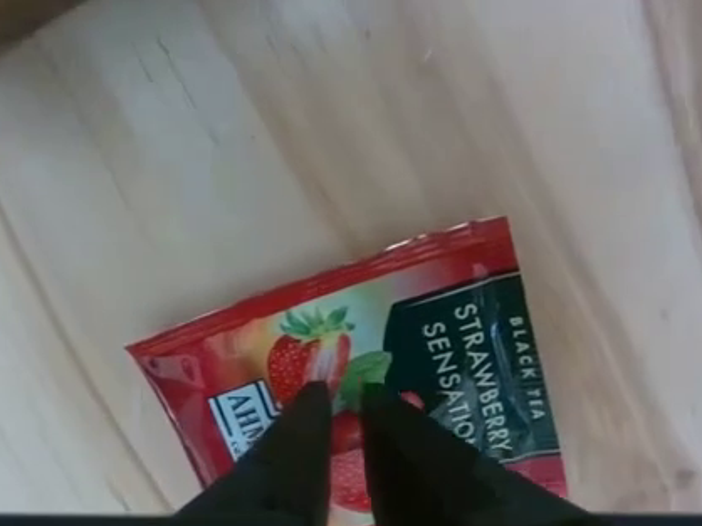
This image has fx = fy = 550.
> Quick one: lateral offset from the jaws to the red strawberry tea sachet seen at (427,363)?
Right 15 mm.
